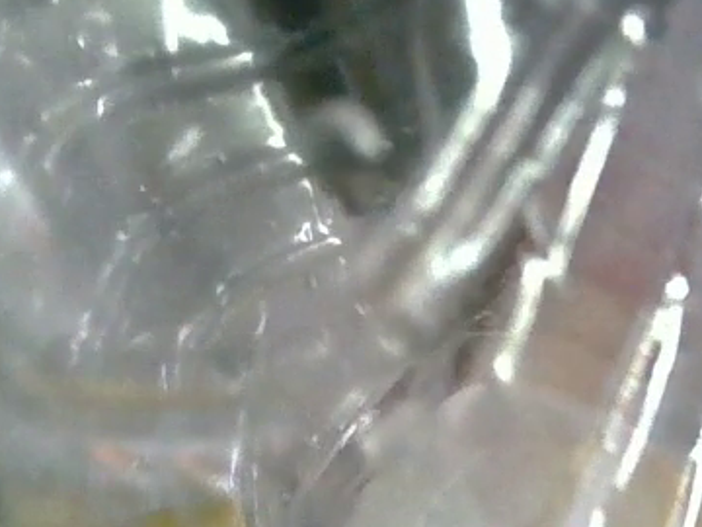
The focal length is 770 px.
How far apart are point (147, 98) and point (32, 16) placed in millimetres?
28

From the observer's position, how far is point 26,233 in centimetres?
17.7

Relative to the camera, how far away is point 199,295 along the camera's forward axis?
19.1 centimetres

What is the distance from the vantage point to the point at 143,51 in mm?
185

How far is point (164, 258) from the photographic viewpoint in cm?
18.9

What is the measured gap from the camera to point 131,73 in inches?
7.26

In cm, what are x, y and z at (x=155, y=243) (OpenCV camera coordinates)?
(-4.5, -0.5, 18.7)

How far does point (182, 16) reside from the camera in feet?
0.614

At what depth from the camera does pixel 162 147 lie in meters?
0.189

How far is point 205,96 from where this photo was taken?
19.2 cm

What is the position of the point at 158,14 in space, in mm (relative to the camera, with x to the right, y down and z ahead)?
(-44, -57, 185)

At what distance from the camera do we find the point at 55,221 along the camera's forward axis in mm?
178

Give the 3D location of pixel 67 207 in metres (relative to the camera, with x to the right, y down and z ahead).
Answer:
(-0.062, -0.012, 0.179)
